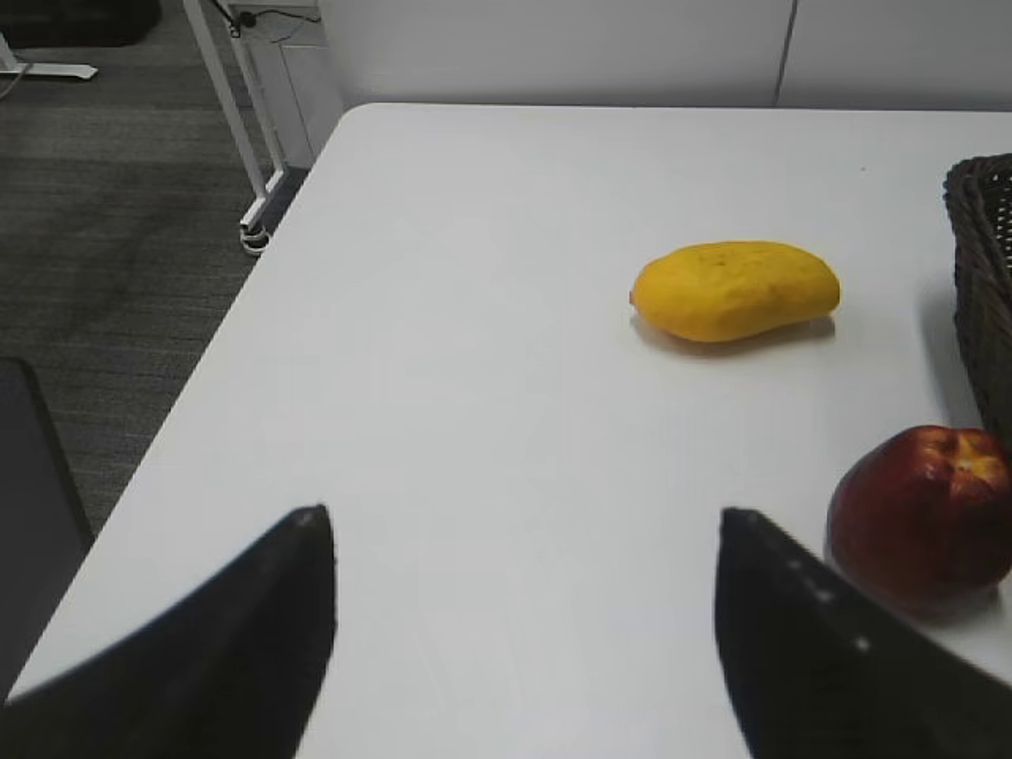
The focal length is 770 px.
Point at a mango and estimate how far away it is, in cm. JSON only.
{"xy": [737, 291], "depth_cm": 44.2}
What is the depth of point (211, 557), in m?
0.403
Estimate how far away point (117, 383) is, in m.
1.435
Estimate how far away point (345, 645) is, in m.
0.366
